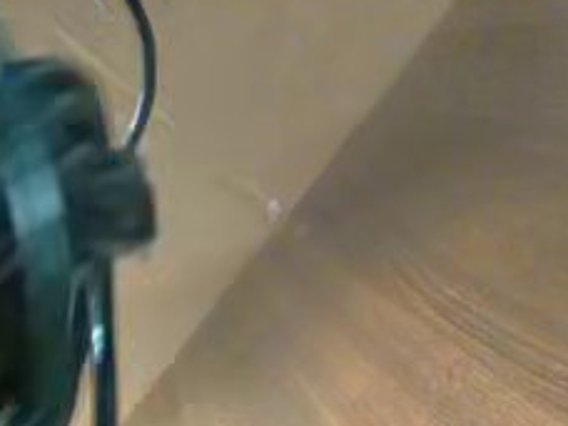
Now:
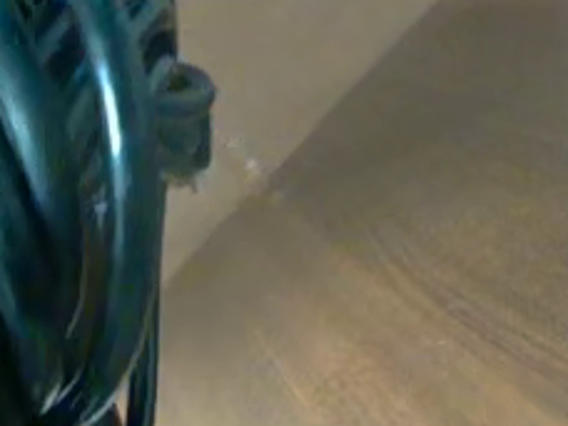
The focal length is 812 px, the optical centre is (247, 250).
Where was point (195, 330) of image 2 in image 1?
[232, 366]
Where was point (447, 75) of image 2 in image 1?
[447, 98]
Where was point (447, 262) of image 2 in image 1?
[455, 280]
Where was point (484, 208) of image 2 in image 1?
[487, 224]
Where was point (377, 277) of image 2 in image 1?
[394, 300]
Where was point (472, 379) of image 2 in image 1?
[483, 390]
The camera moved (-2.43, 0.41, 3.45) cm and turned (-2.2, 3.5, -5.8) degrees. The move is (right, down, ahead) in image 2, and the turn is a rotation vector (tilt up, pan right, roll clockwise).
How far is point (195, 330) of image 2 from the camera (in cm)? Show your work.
Match in image 1: (232, 366)
Lens distortion: small
Without the rotation = (232, 366) rotated by (2.2, -3.5, 5.8) degrees = (172, 330)
Shift in x = 172 - 195 = -23 px
Pixels from centre = 172 - 247 = -75 px
Depth = (focal length * move right - pixels from centre * move ahead) / shift = (812 * (-2.43) - (-75) * 3.45) / (-23) = (-1973.16 - (-258.75)) / (-23) = -1714.41 / (-23) = 74.5 cm
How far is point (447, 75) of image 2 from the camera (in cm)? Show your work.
Match in image 1: (447, 98)
Lens distortion: small
Without the rotation = (447, 98) rotated by (2.2, -3.5, 5.8) degrees = (412, 86)
Shift in x = 412 - 447 = -35 px
Pixels from centre = 412 - 247 = 165 px
Depth = (focal length * move right - pixels from centre * move ahead) / shift = (812 * (-2.43) - 165 * 3.45) / (-35) = (-1973.16 - 569.25) / (-35) = -2542.41 / (-35) = 72.6 cm
